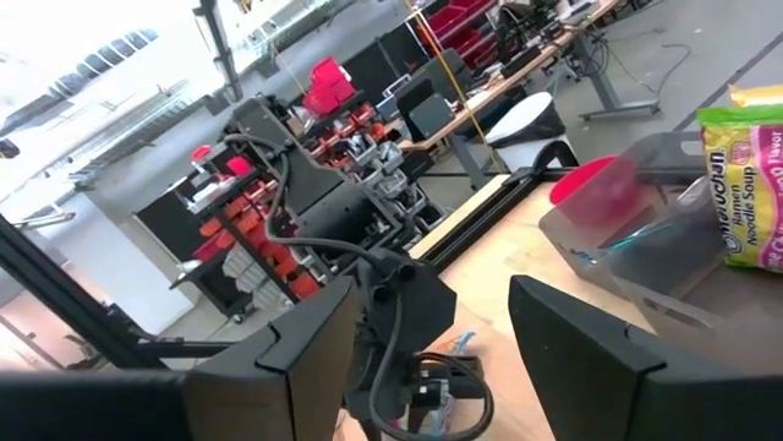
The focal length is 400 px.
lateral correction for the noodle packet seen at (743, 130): right
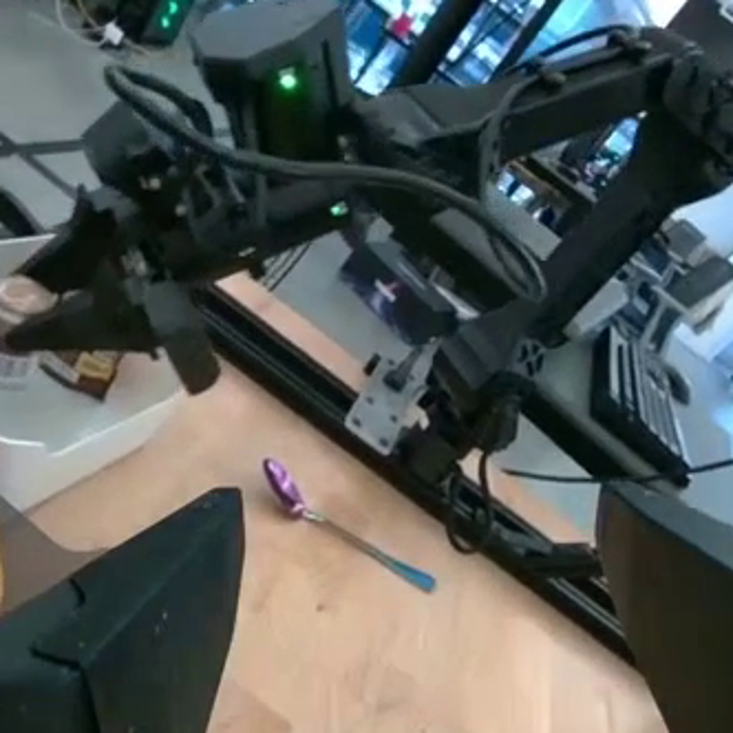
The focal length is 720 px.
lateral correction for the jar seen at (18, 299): left
